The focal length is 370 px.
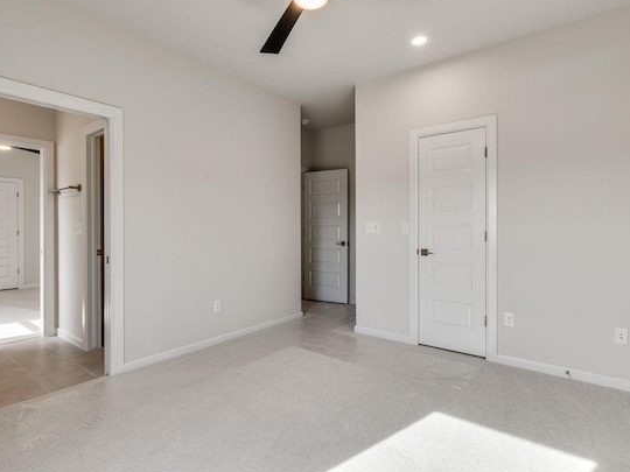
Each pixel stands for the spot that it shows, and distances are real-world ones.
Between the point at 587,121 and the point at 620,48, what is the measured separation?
532mm

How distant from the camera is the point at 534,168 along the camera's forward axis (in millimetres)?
2952

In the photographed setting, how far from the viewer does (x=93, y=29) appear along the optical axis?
2.84 meters

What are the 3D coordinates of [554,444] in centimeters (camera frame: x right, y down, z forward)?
(130, 113, 195)

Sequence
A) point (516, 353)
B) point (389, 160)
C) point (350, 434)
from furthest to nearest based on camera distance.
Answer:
point (389, 160) → point (516, 353) → point (350, 434)

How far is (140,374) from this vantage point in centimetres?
303

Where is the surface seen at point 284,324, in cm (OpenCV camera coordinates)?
(-37, 107, 448)

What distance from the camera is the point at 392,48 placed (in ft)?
10.6

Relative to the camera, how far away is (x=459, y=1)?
253 cm

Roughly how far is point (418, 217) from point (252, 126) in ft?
6.79

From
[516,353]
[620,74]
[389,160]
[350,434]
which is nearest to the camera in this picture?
[350,434]

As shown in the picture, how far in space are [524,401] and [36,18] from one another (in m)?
4.19

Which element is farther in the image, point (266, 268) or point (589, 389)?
point (266, 268)

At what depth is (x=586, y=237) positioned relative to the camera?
2.73 m

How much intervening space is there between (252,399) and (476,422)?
1.45 metres

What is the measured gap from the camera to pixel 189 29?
299 centimetres

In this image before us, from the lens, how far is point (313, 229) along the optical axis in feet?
19.7

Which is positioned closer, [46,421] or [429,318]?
[46,421]

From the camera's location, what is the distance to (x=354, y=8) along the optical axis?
2642 mm

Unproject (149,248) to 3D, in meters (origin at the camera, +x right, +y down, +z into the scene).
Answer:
(-1.41, 0.11, 3.23)

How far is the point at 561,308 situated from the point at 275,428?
2.34 m

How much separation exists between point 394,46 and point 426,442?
303 centimetres
